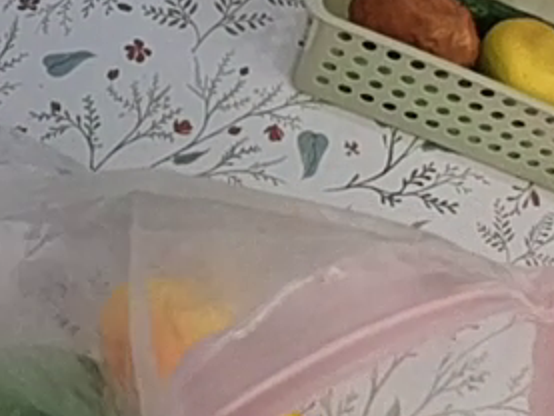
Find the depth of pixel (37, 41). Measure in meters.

0.398 meters

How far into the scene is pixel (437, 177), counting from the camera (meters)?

0.429 meters

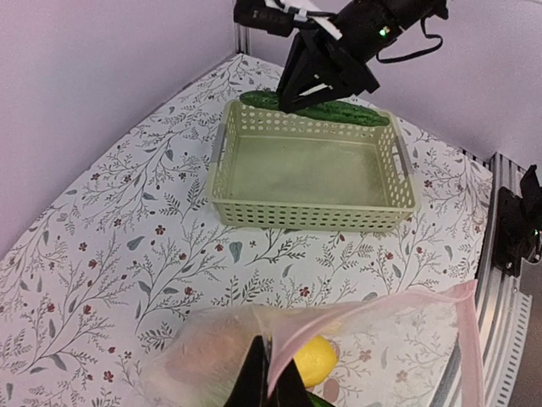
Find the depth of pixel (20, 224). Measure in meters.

0.409 meters

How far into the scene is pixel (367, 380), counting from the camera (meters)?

0.311 meters

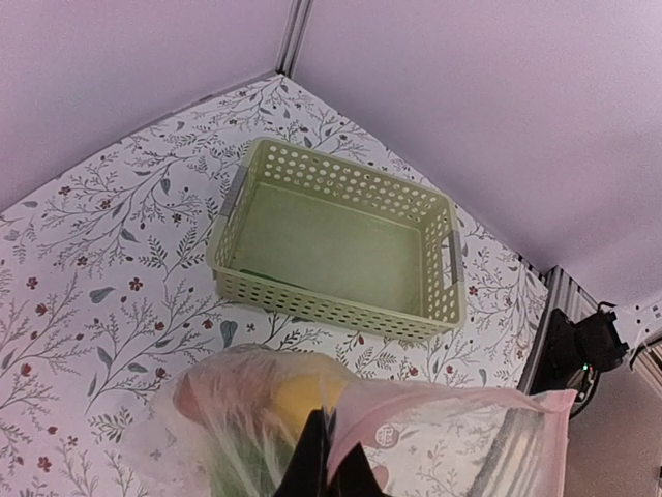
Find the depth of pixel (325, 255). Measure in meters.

0.471 meters

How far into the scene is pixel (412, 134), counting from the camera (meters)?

0.663 meters

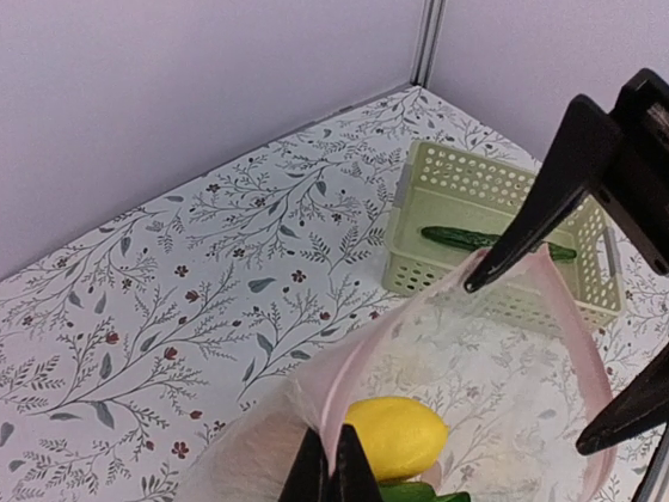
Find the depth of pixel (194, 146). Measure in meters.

0.551 meters

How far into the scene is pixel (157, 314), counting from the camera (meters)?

0.428 meters

